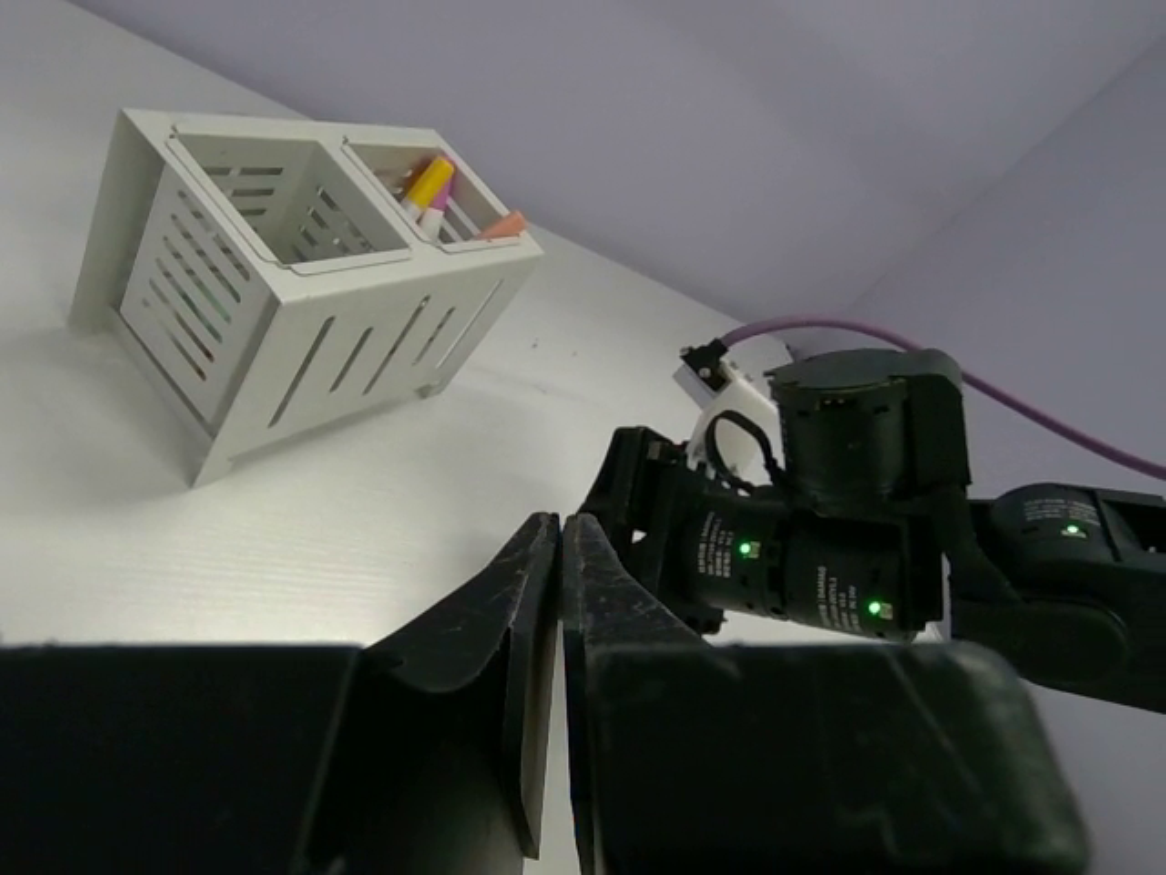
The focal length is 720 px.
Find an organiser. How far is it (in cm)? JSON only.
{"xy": [257, 268], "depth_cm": 27.1}
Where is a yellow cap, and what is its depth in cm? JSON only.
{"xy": [439, 172], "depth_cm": 40.5}
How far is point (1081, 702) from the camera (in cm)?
67.4
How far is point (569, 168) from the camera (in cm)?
70.4
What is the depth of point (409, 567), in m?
0.390
